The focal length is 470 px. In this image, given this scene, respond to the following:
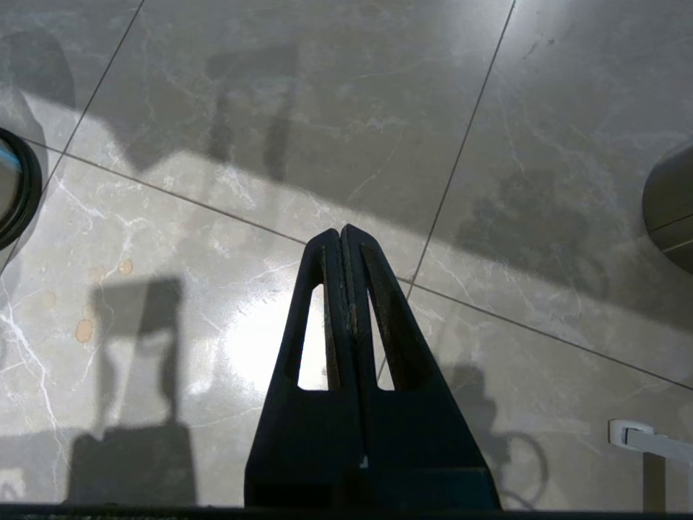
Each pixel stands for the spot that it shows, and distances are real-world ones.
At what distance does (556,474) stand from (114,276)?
672 mm

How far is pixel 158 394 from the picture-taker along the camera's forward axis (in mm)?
638

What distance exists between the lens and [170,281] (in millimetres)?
672

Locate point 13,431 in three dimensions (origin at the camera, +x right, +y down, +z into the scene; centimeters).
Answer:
(-48.4, 24.9, 62.5)

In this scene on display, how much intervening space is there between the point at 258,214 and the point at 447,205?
10.98 inches

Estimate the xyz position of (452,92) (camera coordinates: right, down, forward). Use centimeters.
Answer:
(16.2, -25.9, 73.6)

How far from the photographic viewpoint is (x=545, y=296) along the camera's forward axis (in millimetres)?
670

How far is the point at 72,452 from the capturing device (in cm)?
62.0

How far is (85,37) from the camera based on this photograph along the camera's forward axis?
75.0cm

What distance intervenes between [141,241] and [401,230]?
0.39 m

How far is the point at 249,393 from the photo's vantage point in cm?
63.9

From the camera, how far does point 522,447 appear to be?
0.63 m

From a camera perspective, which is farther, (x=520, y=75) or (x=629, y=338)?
(x=520, y=75)

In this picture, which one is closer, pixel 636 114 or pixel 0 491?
pixel 0 491

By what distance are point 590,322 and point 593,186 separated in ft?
0.65

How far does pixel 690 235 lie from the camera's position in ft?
2.09

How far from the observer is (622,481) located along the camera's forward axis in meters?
0.62

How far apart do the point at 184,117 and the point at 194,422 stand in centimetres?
46.8

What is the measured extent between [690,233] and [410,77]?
0.44 meters

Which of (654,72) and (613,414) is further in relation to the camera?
(654,72)

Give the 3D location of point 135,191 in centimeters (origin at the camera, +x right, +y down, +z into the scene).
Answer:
(-33.1, -10.8, 69.9)
